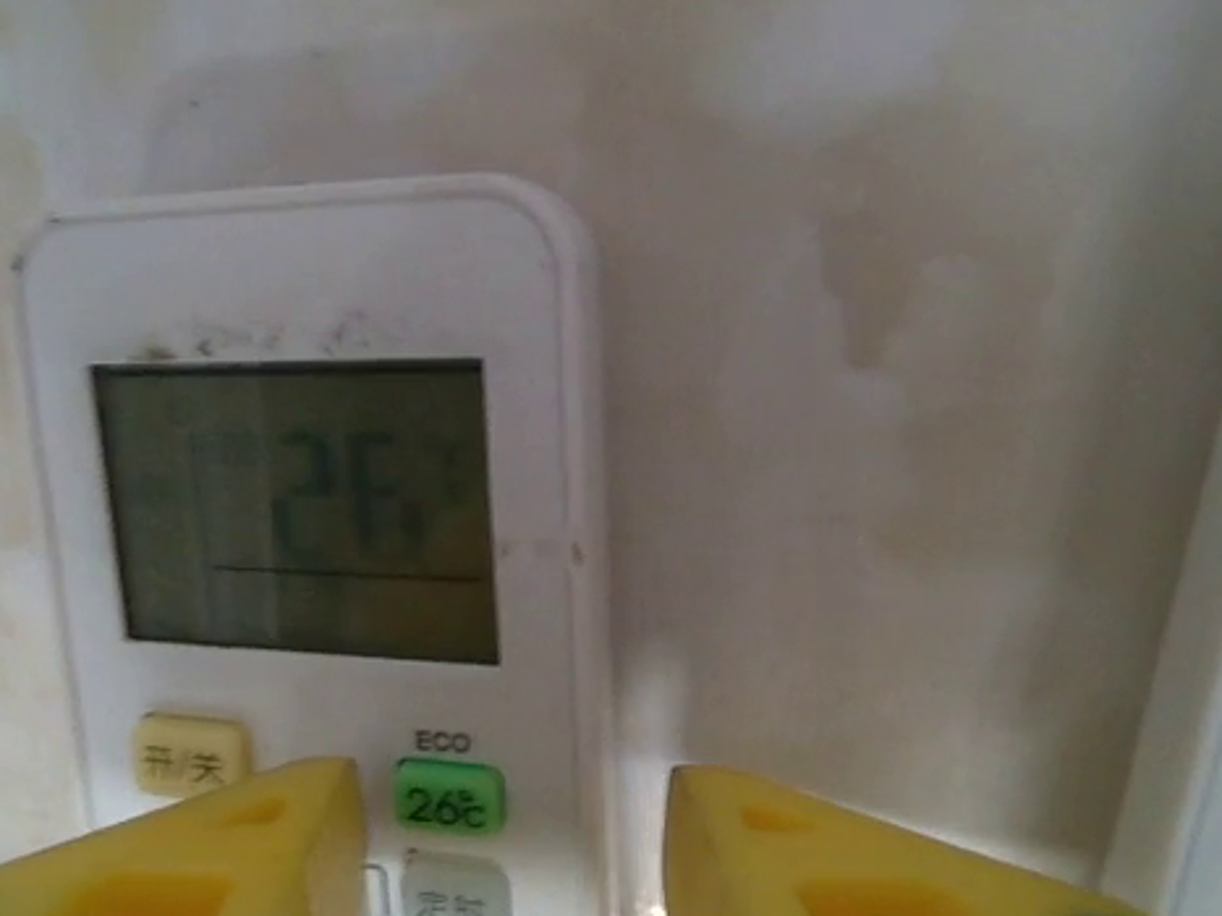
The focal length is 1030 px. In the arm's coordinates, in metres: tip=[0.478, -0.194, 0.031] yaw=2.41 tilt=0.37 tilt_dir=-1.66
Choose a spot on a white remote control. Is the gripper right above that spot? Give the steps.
White remote control: pixel (315, 561)
Going straight down, the gripper lands at: (514, 813)
Offset right in the picture ≈ -0.017 m
Offset up in the picture ≈ 0.024 m
Picture right, in the arm's axes = (cos(yaw), sin(yaw)) = (cos(2.41), sin(2.41)) = (-0.744, 0.668)
Picture up, in the arm's axes = (-sin(yaw), cos(yaw)) = (-0.668, -0.744)
Move = offset right × picture right + offset up × picture up = -0.017 × (-0.744, 0.668) + 0.024 × (-0.668, -0.744) = (-0.003, -0.029) m
Goal = tip + move = (0.478, -0.194) + (-0.003, -0.029) = (0.475, -0.223) m
Distance to move = √((-0.003)² + (-0.029)²) = 0.029 m
Lined up (within 0.02 m)? 0.029 ≥ 0.02, so no
